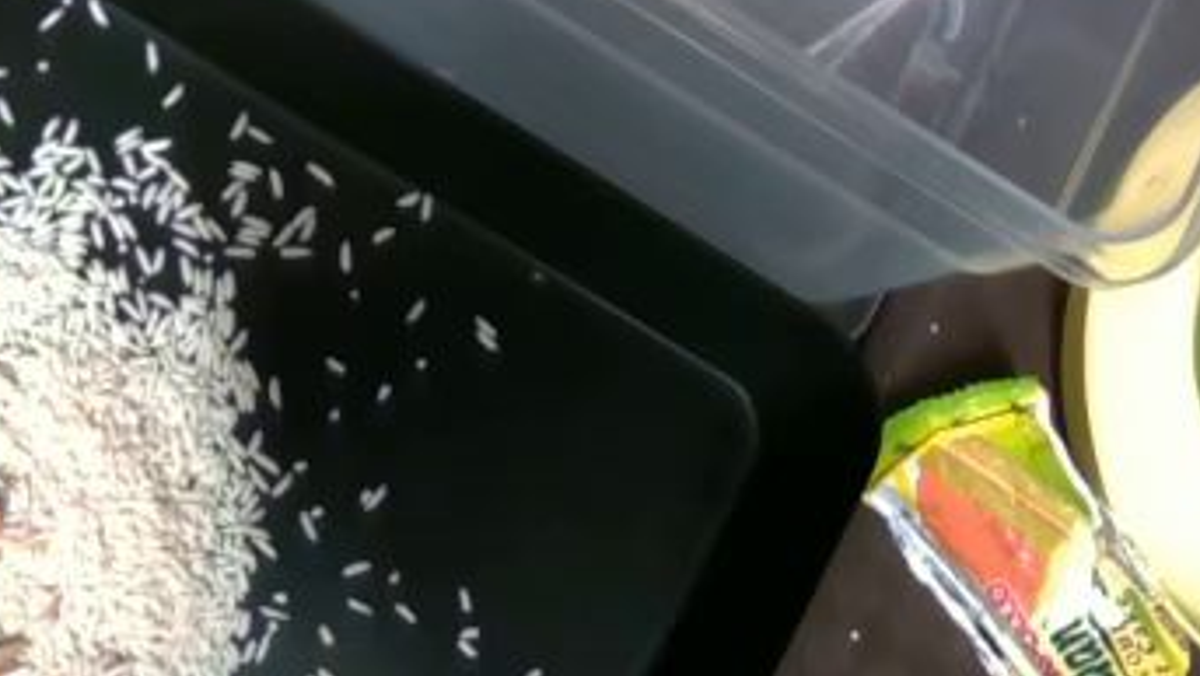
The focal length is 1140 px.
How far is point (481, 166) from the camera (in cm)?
26.2
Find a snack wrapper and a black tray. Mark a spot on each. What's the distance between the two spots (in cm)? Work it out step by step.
Snack wrapper: pixel (1016, 544), depth ≈ 29.6 cm
Black tray: pixel (641, 457), depth ≈ 28.2 cm
Offset across the image ≈ 10.3 cm
Depth offset = 29.6 − 28.2 = 1.4 cm
Distance = √(offset across the image² + depth offset²) = √(10.3² + 1.4²) = 10.4 cm
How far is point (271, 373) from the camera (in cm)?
26.4
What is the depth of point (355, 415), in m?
0.268
